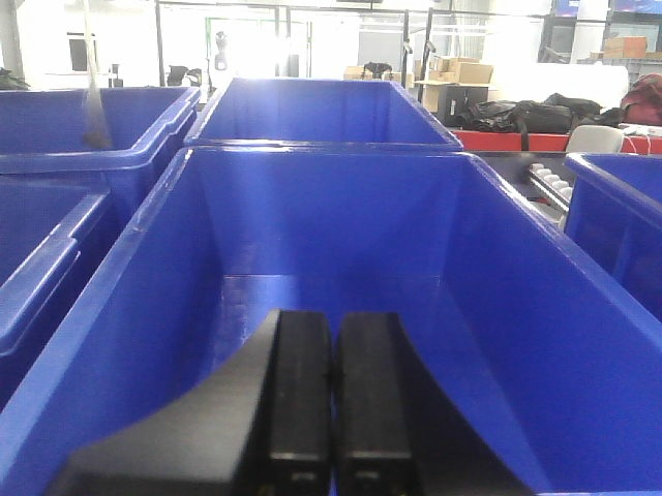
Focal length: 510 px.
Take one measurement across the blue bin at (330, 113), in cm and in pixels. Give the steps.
Real size ≈ 34.2 cm
Edge pixels: (203, 111), (431, 115)
Size in pixels = √((431 - 203)² + (115 - 111)²) = 228 px
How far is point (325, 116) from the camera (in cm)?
103.5
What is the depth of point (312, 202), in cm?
61.9
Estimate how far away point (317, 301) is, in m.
0.608
